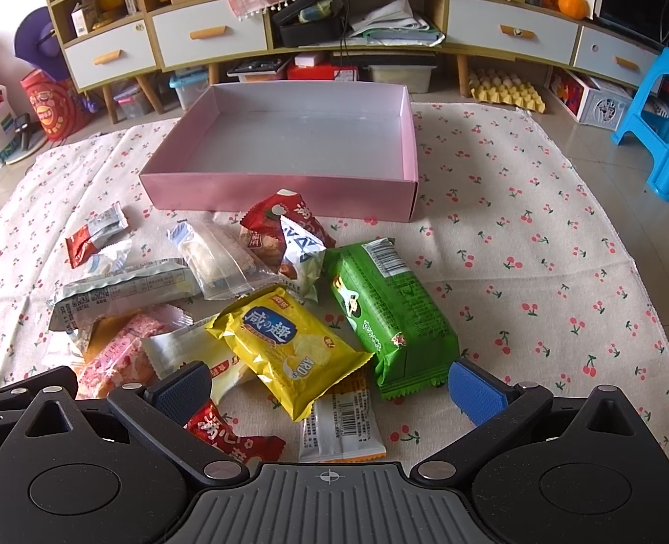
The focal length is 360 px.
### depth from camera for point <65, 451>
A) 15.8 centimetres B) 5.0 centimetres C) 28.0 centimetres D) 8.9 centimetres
B) 5.0 centimetres

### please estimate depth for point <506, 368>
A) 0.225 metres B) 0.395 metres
A) 0.225 metres

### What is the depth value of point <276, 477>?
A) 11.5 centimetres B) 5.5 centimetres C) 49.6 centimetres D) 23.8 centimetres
B) 5.5 centimetres

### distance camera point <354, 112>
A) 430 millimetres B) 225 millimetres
A) 430 millimetres

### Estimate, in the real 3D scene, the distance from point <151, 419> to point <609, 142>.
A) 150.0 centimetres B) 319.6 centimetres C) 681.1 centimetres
A) 150.0 centimetres

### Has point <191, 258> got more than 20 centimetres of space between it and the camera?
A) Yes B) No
A) Yes

